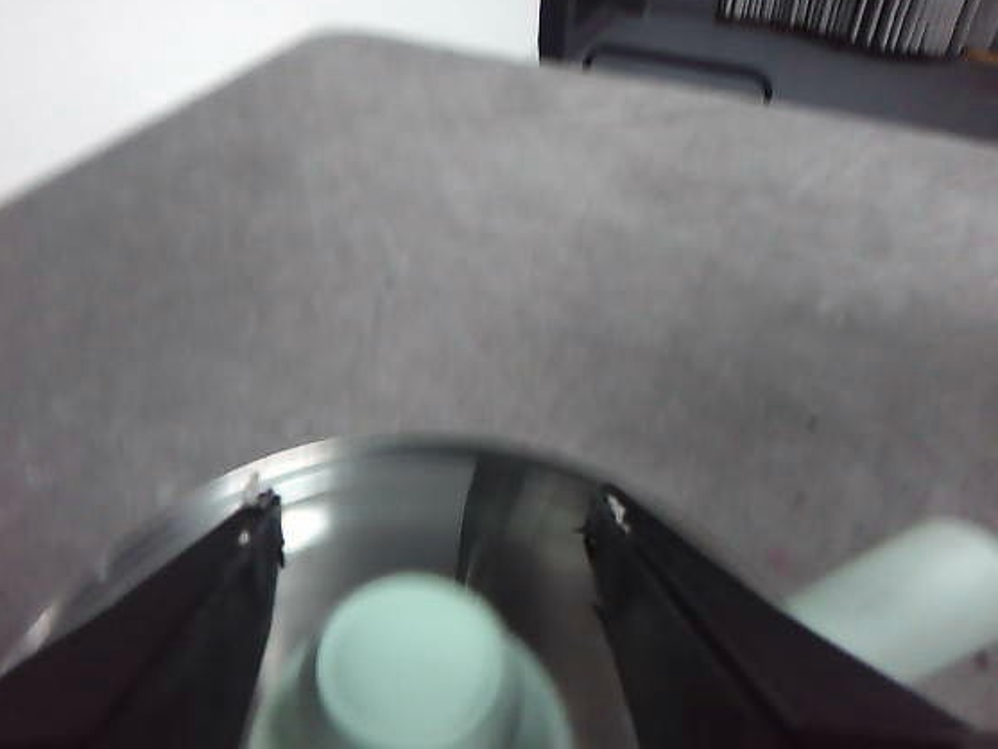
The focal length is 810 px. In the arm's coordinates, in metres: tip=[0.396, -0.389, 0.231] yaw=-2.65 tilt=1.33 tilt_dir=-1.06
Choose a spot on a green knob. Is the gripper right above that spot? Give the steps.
Green knob: pixel (411, 663)
Spot straight below the gripper: (449, 565)
Offset right in the picture: about -0.005 m
Offset up in the picture: about -0.018 m
Picture right, in the arm's axes = (cos(yaw), sin(yaw)) = (cos(-2.65), sin(-2.65)) = (-0.882, -0.472)
Picture up, in the arm's axes = (-sin(yaw), cos(yaw)) = (0.472, -0.882)
Move = offset right * picture right + offset up * picture up = -0.005 * (-0.882, -0.472) + (-0.018) * (0.472, -0.882) = (-0.004, 0.018) m
Goal = tip + move = (0.396, -0.389) + (-0.004, 0.018) = (0.392, -0.371) m
Length of the move = sqrt((-0.004)^2 + 0.018^2) = 0.018 m
Lined up (within 0.02 m)? 0.018 < 0.02, so yes
